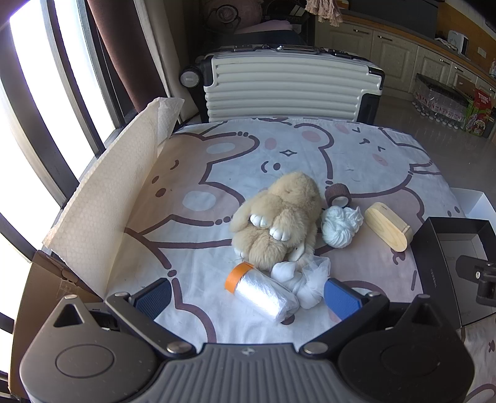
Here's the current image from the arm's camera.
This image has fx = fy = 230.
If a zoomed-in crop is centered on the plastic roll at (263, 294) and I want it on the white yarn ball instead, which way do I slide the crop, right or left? right
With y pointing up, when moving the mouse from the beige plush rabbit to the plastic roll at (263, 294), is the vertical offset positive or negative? negative
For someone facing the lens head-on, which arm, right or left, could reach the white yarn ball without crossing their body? left
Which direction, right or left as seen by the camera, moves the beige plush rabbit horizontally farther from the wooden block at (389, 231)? left
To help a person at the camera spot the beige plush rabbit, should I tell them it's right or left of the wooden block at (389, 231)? left
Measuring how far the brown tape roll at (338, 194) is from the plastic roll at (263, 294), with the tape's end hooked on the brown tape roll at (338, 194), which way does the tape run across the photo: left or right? left
